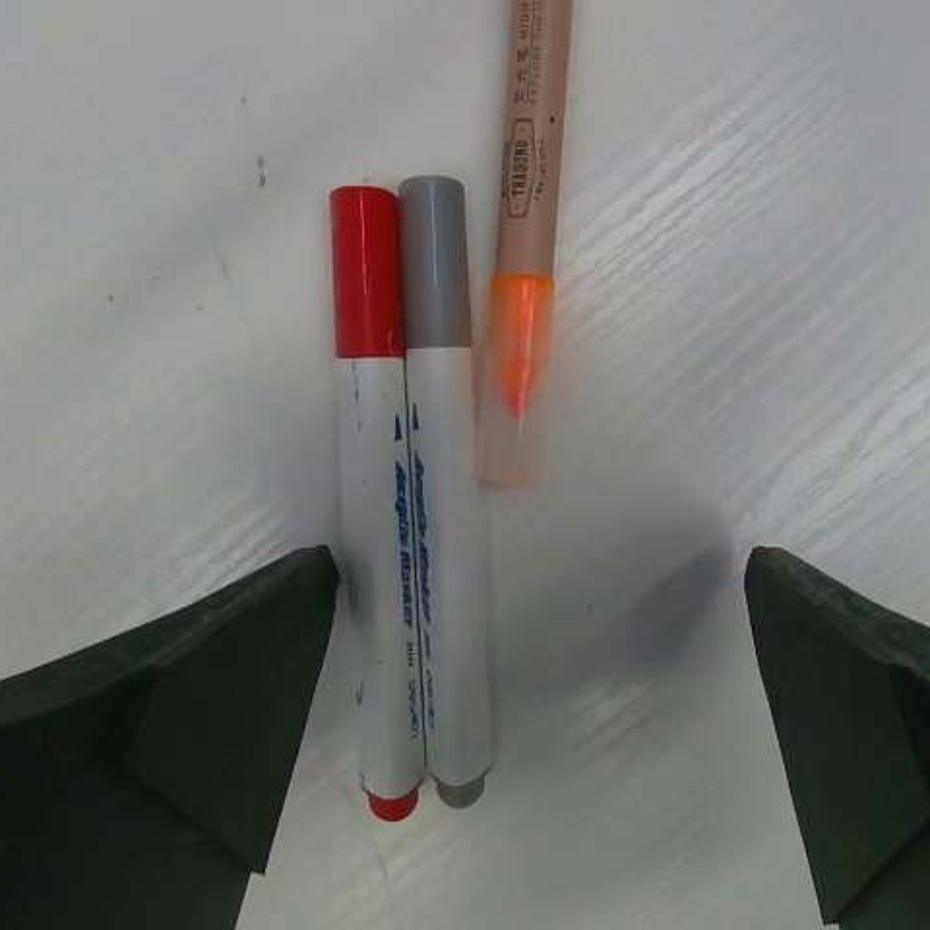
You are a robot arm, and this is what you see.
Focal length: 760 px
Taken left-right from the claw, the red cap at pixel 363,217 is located 3.0 cm left.
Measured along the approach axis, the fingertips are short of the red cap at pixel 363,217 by 3.7 cm.
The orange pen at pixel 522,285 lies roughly 5.2 cm from the fingertips.
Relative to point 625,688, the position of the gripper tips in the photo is higher.
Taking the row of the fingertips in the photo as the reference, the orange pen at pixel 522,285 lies above it.
